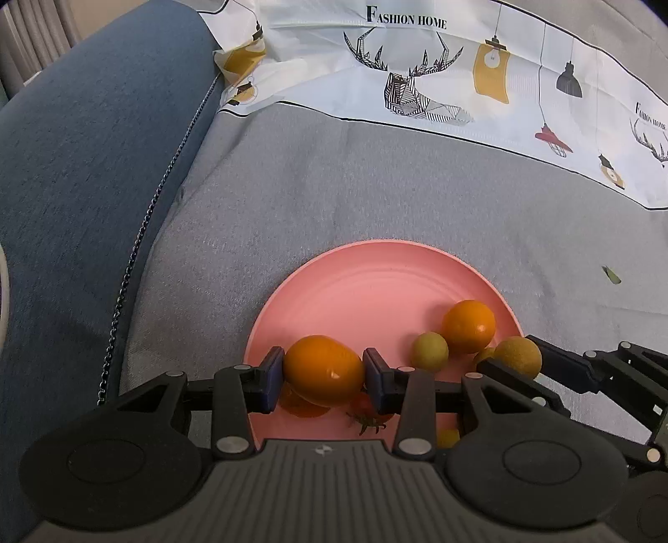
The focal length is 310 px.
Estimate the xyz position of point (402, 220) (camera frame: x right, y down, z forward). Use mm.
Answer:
(68, -53, 270)

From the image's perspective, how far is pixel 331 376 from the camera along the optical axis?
0.412ft

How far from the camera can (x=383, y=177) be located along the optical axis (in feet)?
0.960

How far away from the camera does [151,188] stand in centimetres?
22.5

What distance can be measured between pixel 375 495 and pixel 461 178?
326 millimetres

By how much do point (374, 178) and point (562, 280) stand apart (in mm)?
220

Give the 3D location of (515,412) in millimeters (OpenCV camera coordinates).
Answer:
(55, 39, 72)

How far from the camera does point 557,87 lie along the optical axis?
1.149 ft

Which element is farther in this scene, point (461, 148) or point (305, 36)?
point (305, 36)

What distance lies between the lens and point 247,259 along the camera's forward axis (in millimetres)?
236

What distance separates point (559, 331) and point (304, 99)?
383mm

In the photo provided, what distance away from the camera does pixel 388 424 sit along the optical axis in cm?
18.2

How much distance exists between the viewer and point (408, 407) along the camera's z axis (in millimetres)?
77

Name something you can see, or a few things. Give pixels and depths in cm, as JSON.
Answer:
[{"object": "smooth oval orange fruit", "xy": [323, 369], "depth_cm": 12.7}, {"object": "round pink plastic plate", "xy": [375, 275], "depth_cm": 22.7}]

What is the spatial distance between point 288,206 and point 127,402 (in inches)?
8.66

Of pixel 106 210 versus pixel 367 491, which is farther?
pixel 106 210

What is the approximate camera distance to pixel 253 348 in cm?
18.5

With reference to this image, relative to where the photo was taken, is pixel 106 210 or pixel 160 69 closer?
pixel 106 210
